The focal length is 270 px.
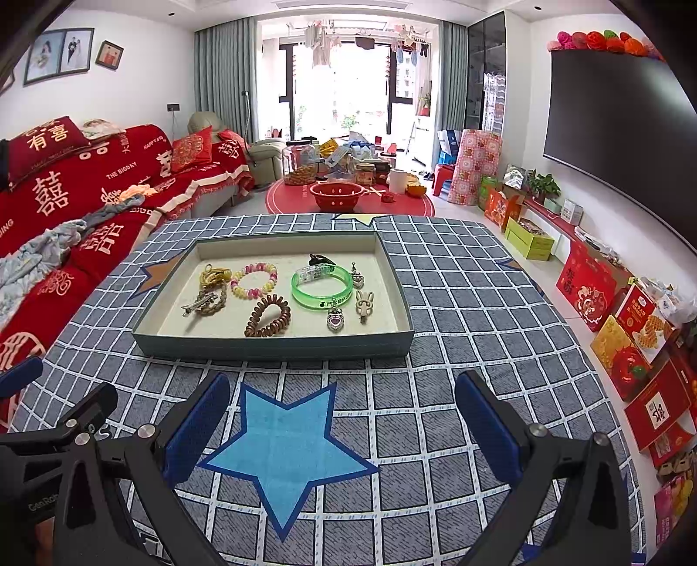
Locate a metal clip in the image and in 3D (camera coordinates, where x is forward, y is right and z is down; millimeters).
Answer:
[207,301], at (301, -164, 5)

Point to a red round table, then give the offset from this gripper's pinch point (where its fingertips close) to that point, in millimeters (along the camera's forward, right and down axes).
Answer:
(399,207), offset (794, 212, -366)

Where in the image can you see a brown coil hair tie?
(267, 315)

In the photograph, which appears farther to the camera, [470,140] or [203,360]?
[470,140]

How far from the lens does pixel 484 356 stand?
0.249 m

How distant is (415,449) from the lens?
0.179 m

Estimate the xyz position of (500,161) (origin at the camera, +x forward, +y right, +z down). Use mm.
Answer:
(2040, 1565, -1338)

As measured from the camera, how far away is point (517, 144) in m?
1.881

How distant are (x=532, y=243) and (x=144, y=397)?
2044 millimetres

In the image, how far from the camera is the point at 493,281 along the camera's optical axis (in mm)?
355

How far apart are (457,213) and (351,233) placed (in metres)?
2.113

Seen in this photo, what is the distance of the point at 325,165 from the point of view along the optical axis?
1.208 metres

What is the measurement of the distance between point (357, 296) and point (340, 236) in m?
0.119

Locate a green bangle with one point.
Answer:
(321, 287)

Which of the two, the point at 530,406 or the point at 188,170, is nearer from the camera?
the point at 530,406

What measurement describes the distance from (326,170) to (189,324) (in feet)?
3.751

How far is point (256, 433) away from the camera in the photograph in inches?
7.39

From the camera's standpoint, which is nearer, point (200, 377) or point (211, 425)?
point (211, 425)

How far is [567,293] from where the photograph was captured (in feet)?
3.905

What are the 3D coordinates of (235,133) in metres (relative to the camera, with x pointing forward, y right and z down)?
(2.310, -1.131, -1.746)

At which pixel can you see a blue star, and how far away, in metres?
(285, 448), 0.180 metres

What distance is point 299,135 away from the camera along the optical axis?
13.355 feet

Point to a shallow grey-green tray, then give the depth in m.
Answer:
[270, 346], 0.230 m
